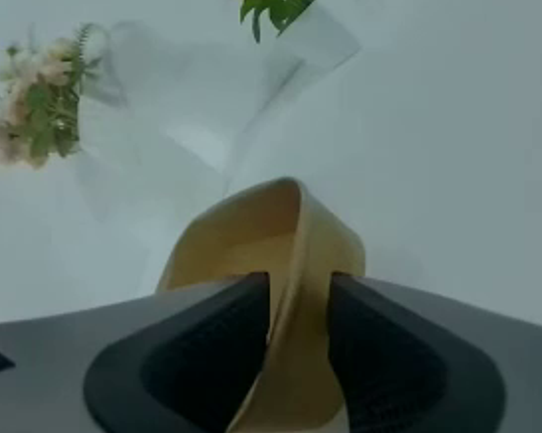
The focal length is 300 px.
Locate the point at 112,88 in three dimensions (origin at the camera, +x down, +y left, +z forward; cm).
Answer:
(-17.6, 24.2, 39.4)

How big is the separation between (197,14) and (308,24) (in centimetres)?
19.3

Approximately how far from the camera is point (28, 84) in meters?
0.26

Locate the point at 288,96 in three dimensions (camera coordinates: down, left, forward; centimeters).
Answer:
(-14.7, -2.1, 34.9)

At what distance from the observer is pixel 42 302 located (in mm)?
691

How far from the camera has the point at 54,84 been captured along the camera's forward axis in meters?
0.28

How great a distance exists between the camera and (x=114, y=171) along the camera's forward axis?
0.48 meters

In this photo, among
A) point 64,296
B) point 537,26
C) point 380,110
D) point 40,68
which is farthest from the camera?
point 64,296

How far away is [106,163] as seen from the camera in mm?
469

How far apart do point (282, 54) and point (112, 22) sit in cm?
25.4

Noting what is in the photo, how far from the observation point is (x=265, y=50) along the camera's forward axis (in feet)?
1.26

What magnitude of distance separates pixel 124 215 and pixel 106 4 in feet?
1.17

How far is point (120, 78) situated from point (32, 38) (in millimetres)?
157

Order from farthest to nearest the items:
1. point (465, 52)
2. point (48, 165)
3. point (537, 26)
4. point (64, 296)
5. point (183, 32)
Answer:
point (64, 296)
point (48, 165)
point (183, 32)
point (465, 52)
point (537, 26)

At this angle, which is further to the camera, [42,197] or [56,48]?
[42,197]

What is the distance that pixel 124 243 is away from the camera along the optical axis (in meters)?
0.58

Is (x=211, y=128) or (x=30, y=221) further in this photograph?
(x=30, y=221)

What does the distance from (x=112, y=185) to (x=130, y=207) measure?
5.1 cm

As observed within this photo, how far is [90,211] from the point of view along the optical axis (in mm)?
529

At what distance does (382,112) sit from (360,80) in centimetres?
5.1

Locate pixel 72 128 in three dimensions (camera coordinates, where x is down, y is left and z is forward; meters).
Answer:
(-0.089, 0.234, 0.311)

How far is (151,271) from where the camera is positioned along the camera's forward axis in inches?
24.70

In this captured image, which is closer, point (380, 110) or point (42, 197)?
point (380, 110)
